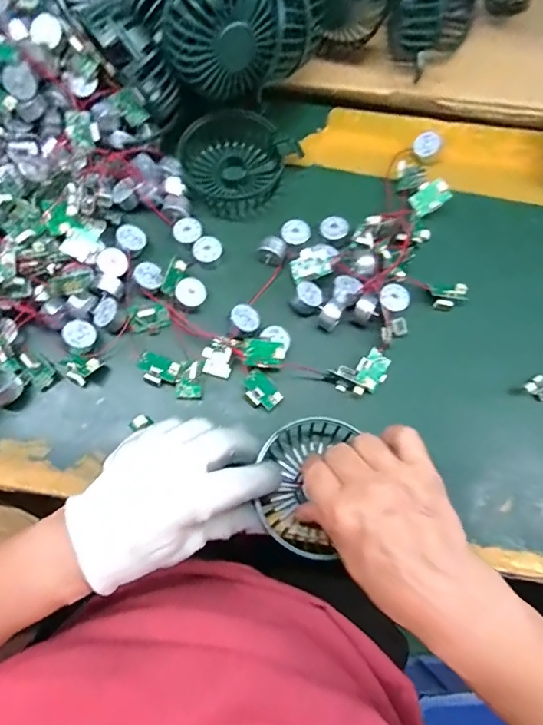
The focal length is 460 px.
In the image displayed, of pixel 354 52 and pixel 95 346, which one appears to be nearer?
pixel 95 346

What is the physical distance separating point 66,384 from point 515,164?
441 millimetres

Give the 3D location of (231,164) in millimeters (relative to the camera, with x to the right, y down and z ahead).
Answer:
(-36, -174, 410)

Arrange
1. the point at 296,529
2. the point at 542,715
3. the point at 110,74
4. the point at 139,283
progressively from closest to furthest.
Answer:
the point at 542,715, the point at 296,529, the point at 139,283, the point at 110,74

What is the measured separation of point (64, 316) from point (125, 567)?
0.198m

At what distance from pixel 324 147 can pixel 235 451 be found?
1.008 feet

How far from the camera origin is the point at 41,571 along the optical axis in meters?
0.261

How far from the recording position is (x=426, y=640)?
233 millimetres

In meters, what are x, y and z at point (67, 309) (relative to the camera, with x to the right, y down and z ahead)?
(-0.156, -0.041, 0.354)

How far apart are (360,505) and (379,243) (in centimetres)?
22.6

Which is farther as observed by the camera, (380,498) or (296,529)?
(296,529)

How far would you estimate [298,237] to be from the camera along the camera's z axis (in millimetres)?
386

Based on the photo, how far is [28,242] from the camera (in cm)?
36.3

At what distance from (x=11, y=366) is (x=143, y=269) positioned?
0.123 m

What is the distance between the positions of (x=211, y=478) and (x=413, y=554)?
0.117 m

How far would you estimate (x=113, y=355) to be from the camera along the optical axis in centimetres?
36.0

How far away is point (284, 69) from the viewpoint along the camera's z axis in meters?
0.384

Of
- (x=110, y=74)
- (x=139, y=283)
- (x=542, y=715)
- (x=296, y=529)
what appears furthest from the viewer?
(x=110, y=74)

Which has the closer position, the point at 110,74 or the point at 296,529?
the point at 296,529

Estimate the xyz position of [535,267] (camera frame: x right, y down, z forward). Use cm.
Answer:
(23.2, -8.3, 40.8)

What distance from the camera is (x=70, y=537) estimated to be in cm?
26.1

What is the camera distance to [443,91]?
0.424 meters

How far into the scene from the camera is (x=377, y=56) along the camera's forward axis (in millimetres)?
444
